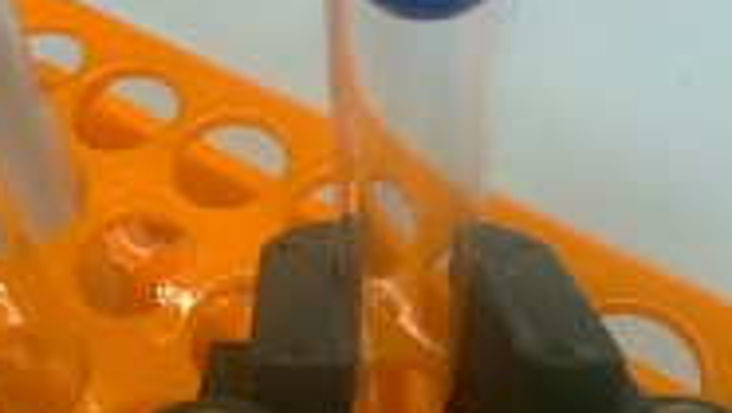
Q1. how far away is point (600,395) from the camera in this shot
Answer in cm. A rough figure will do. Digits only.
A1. 7

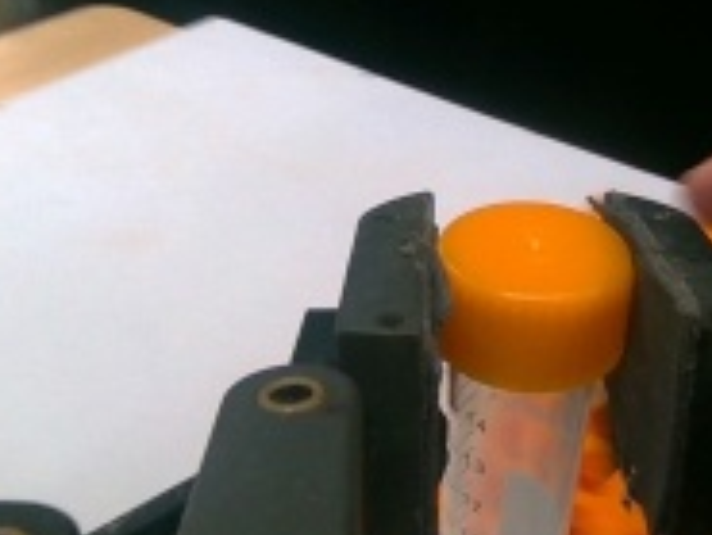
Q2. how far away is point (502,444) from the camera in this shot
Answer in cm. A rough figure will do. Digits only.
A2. 11

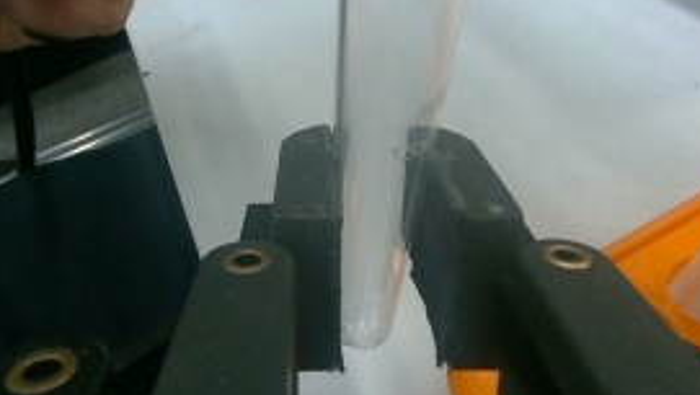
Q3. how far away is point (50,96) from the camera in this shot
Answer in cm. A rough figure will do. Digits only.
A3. 130

